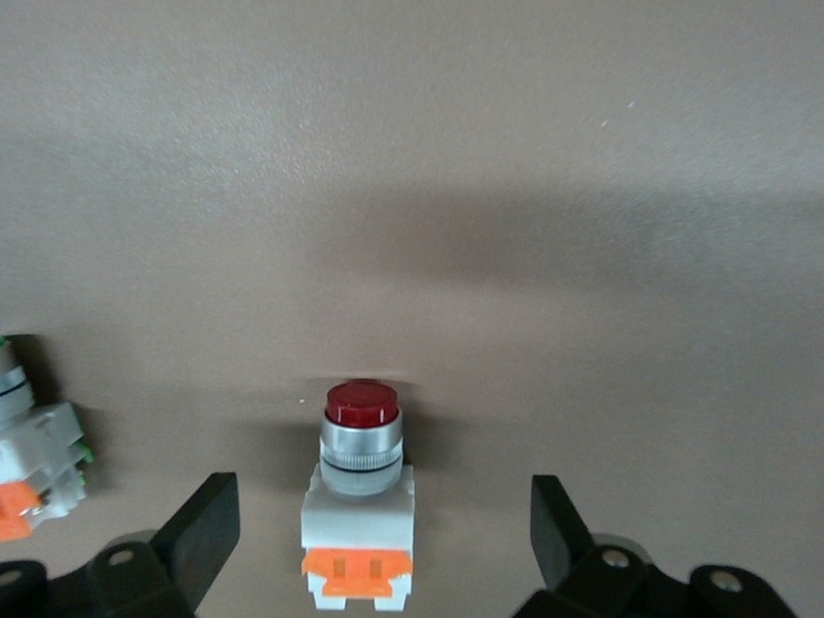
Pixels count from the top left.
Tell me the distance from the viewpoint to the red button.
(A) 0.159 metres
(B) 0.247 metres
A
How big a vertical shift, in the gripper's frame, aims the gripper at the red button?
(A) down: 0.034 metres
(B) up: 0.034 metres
B
